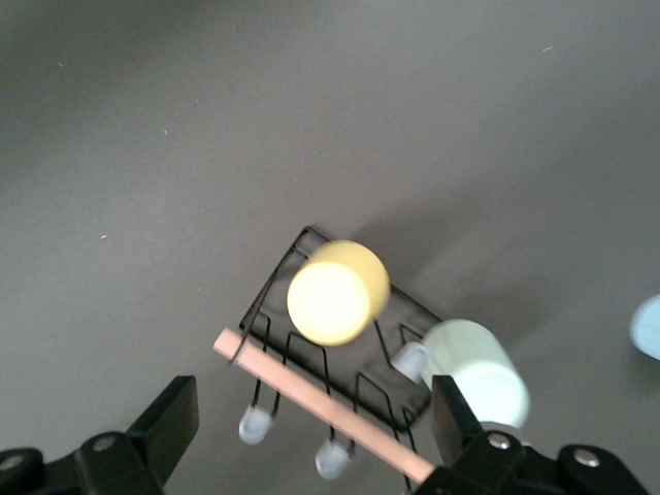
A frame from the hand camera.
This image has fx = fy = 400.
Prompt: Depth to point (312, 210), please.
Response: 40.9cm

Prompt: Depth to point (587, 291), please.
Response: 43.2cm

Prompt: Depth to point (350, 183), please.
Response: 40.4cm

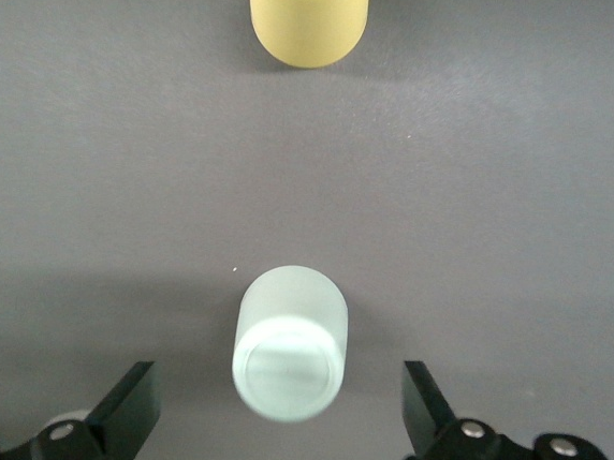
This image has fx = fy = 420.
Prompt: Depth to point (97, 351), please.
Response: 29.4cm

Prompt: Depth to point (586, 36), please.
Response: 27.8cm

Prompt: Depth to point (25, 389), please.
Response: 29.6cm

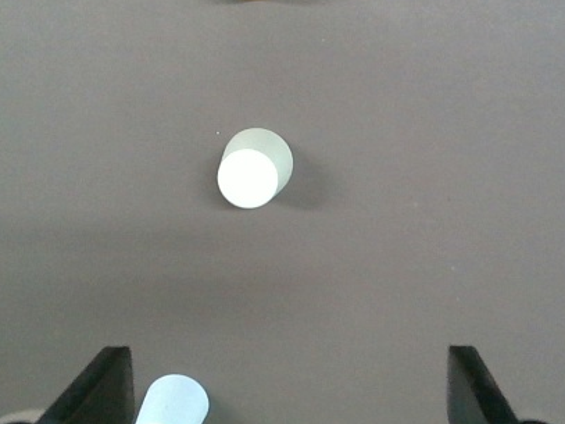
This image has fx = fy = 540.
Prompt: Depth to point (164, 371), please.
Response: 66.0cm

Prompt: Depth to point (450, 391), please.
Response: 15.0cm

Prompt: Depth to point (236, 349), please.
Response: 64.6cm

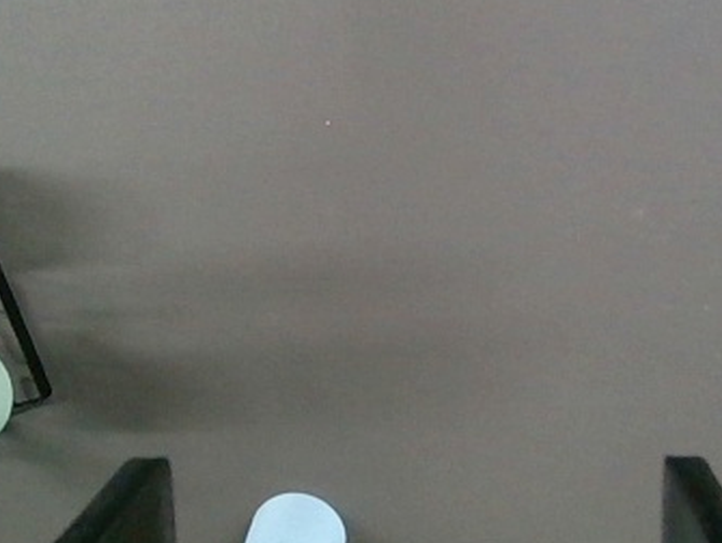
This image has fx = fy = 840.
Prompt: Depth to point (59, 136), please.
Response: 62.1cm

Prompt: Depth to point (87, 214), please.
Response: 63.6cm

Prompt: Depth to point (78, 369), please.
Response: 67.7cm

